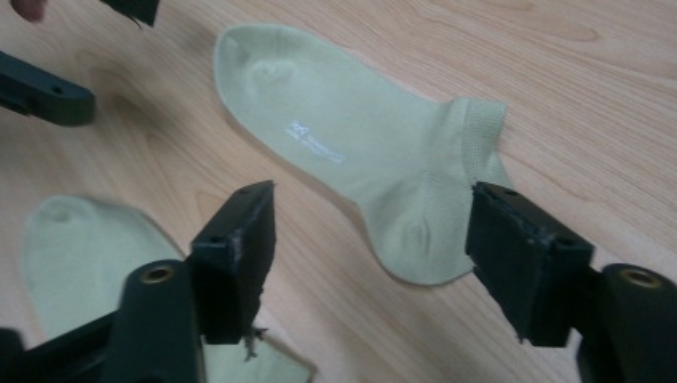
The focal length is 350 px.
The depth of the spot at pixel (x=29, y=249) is 19 centimetres.
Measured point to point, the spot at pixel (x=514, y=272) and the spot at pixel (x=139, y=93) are 25 centimetres apart.
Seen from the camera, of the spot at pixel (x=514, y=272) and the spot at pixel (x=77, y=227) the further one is the spot at pixel (x=77, y=227).
